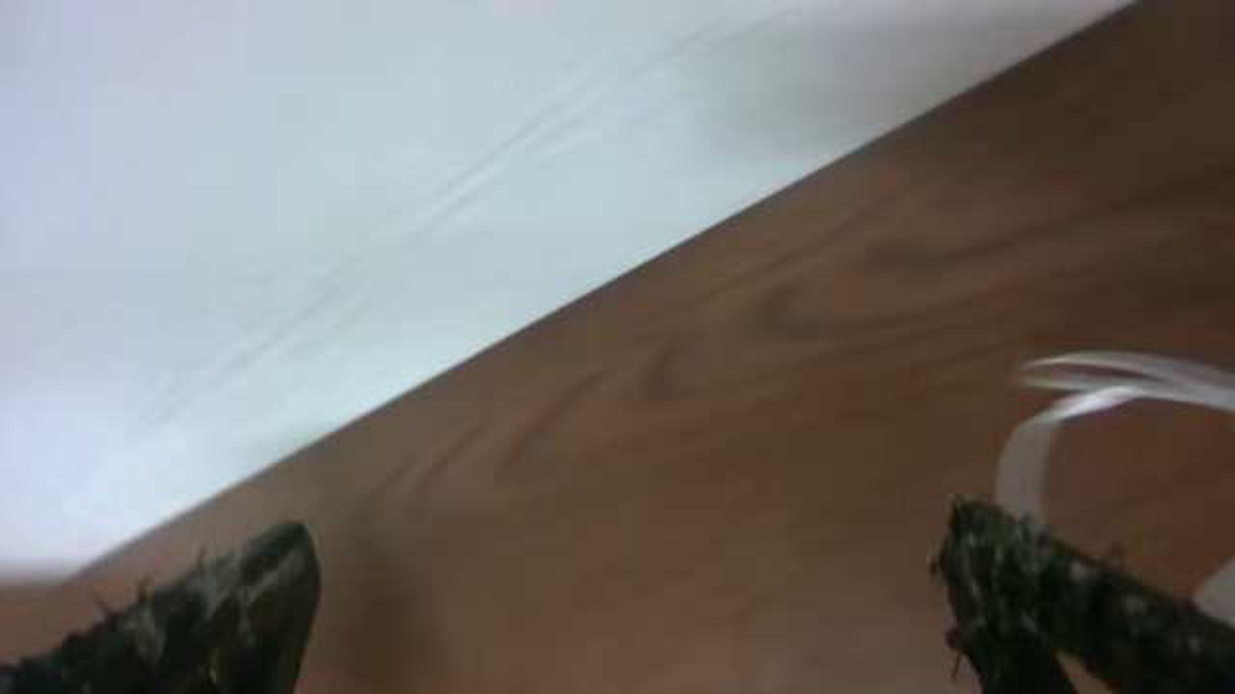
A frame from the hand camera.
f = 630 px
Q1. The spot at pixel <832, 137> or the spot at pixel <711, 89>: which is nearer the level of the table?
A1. spot at pixel <832, 137>

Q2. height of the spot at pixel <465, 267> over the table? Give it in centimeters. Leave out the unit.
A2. 9

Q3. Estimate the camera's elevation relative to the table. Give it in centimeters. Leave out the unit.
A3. 36

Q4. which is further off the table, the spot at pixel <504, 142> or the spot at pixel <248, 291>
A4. spot at pixel <248, 291>

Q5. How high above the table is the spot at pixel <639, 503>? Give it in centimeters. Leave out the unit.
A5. 0

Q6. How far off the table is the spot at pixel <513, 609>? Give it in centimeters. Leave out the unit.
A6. 0

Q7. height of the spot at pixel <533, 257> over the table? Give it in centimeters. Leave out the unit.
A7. 6

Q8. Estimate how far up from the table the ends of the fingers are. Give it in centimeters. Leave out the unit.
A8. 27

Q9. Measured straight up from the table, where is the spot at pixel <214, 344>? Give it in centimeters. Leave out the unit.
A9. 16

